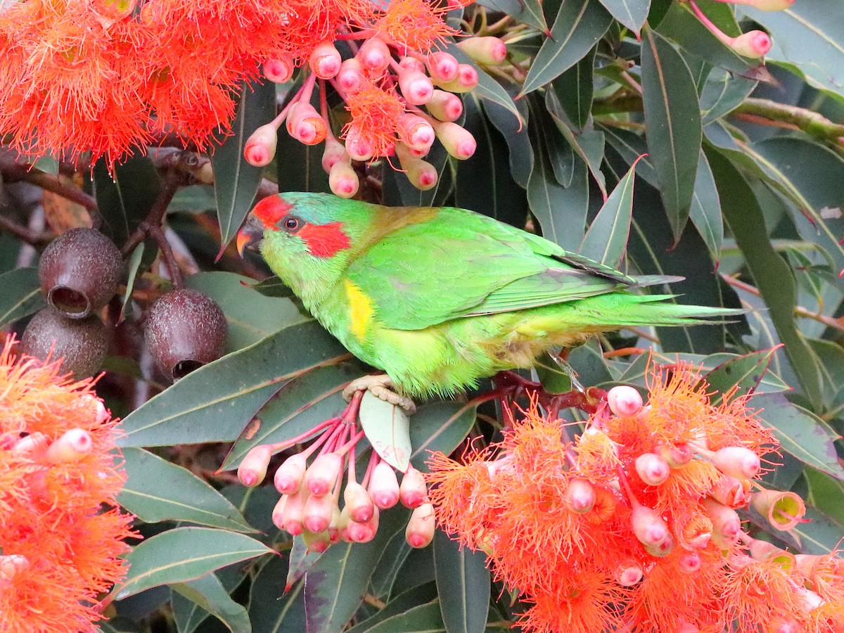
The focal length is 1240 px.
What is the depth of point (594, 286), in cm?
48.2
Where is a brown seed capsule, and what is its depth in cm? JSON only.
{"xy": [185, 332], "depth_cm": 48.8}
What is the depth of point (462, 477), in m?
0.423
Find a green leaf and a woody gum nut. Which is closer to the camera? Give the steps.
Green leaf: at (764, 269), depth ≈ 56.6 cm
Woody gum nut: at (79, 271), depth ≈ 49.8 cm
Comparison: 49.8 < 56.6
Answer: woody gum nut
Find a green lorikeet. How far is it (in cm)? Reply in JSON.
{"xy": [443, 288], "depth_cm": 51.1}
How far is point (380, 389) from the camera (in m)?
0.488
